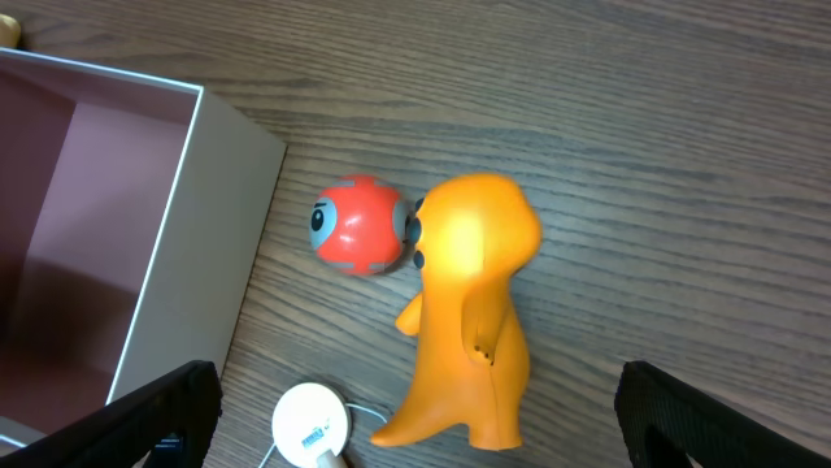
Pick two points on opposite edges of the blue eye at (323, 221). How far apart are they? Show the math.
Real size ≈ 2.4 cm
Edge pixels: (323, 199), (323, 243)
Size in the image = 243 - 199 = 44 px
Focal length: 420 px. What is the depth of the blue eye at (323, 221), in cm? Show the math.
Depth = focal length × real size / size in the image = 420 × 2.4 / 44 = 22.9 cm
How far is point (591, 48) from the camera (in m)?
0.271
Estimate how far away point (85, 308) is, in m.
0.308
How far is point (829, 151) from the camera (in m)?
0.240
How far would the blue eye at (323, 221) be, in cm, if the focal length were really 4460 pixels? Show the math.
Depth = focal length × real size / size in the image = 4460 × 2.4 / 44 = 243.3 cm
